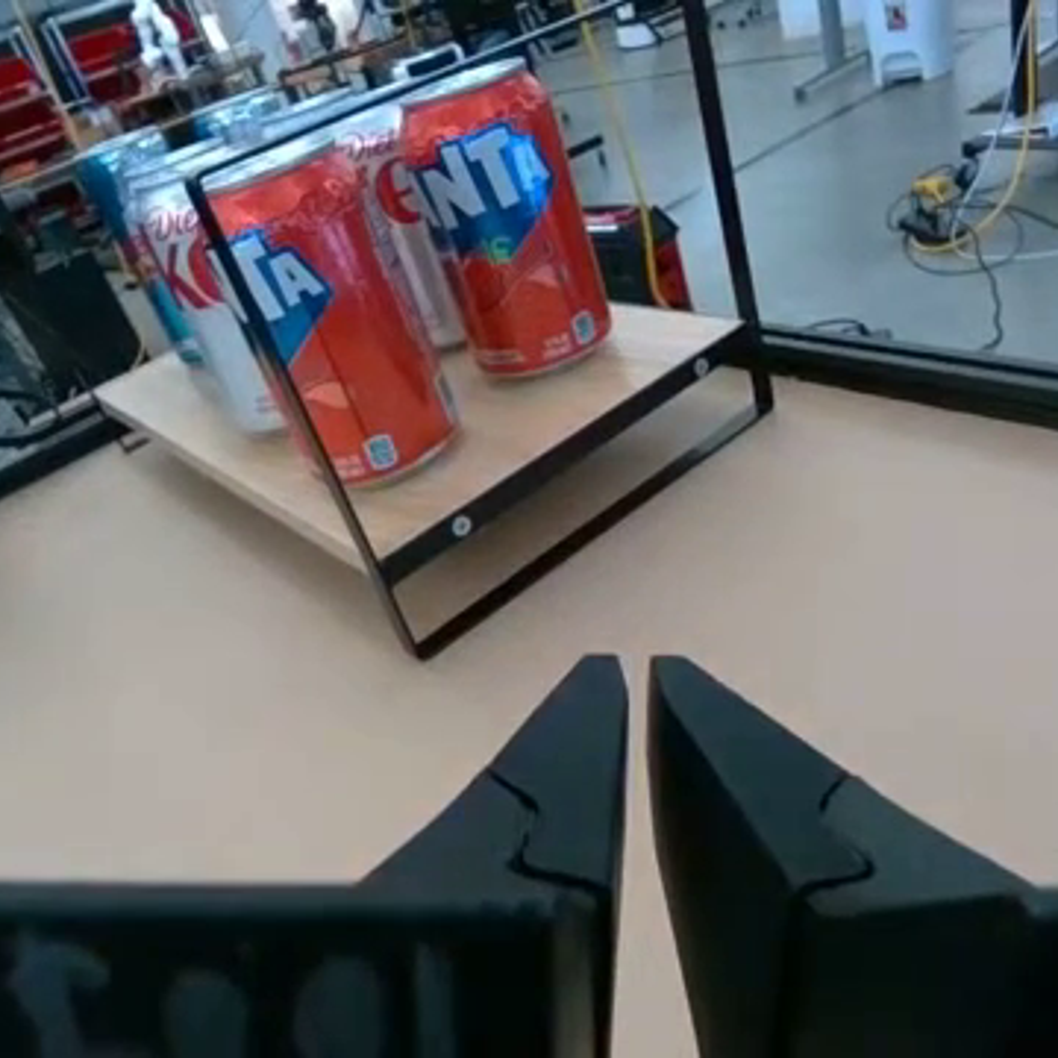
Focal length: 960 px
Tell me if the red can located at (486, 151) is wider than 9 cm. Answer yes or no.
No.
Determine the length of the red can located at (486, 151). (in cm)
12.4
How far off is the red can located at (486, 151) from whoever took this picture (cm)?
37.1
